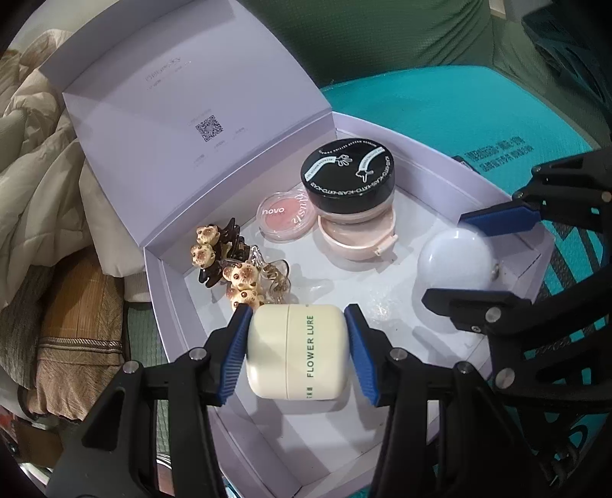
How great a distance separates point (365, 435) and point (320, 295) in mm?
106

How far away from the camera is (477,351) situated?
113 millimetres

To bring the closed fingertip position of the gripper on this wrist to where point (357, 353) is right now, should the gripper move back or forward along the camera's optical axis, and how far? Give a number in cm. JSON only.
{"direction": "back", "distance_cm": 3.8}

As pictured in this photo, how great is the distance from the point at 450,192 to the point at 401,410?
0.147 metres

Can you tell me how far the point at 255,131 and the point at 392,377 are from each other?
224 millimetres

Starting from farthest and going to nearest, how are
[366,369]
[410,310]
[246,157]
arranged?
[246,157] > [410,310] > [366,369]

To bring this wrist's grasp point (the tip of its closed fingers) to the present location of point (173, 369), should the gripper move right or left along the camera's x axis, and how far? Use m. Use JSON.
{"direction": "left", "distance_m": 0.045}

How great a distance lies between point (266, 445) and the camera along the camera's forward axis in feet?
0.383

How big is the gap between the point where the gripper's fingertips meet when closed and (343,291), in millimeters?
47

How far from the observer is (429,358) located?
0.122m

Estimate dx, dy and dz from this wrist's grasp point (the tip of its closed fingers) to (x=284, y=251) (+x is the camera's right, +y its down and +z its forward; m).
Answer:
(-0.014, -0.035, 0.068)

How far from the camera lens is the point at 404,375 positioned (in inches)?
2.61

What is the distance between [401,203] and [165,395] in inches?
8.02

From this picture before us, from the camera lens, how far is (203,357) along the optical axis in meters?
0.075

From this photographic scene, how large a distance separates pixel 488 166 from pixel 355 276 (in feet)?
0.661

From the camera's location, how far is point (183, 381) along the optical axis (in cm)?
6.2

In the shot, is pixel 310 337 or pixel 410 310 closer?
pixel 310 337

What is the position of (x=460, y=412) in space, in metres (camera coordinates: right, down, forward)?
(0.050, 0.050, 0.048)

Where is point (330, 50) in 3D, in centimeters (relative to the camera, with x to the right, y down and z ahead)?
(6.0, -42.0, 35.7)

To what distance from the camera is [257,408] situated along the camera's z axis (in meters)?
0.135

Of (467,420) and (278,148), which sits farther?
(278,148)

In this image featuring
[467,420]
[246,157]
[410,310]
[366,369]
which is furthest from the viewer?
[246,157]

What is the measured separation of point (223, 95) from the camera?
186mm

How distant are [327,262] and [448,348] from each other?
4.33 inches

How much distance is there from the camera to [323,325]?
10.4cm

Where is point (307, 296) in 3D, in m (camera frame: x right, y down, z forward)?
(0.005, 0.033, 0.173)
